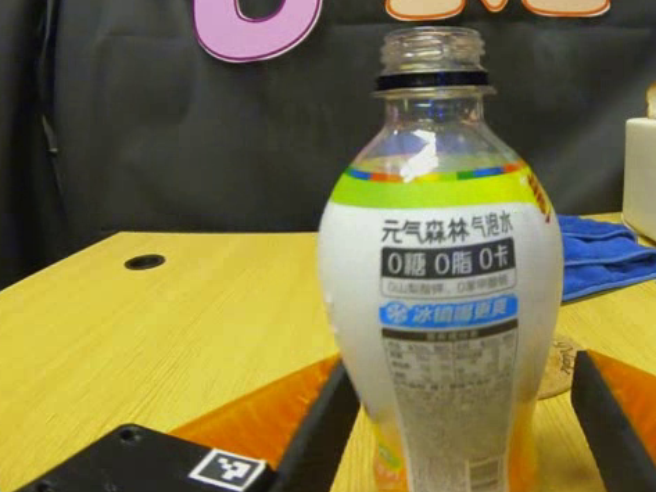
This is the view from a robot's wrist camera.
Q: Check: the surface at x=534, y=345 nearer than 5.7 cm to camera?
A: no
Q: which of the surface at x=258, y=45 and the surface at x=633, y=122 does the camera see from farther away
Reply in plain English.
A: Checking the surface at x=258, y=45 against the surface at x=633, y=122, the farther from the camera turns out to be the surface at x=258, y=45.
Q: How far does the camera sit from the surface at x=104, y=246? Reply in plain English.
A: From the viewpoint of this photo, the surface at x=104, y=246 is 64.1 cm away.
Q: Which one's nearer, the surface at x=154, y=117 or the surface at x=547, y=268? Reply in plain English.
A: The surface at x=154, y=117 and the surface at x=547, y=268 differ in depth, and the closer of them is the surface at x=547, y=268.
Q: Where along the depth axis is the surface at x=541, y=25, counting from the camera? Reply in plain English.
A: The image puts the surface at x=541, y=25 at a depth of 49.1 cm.
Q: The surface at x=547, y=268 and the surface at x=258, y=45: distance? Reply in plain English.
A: The surface at x=547, y=268 and the surface at x=258, y=45 are 64.8 cm apart.
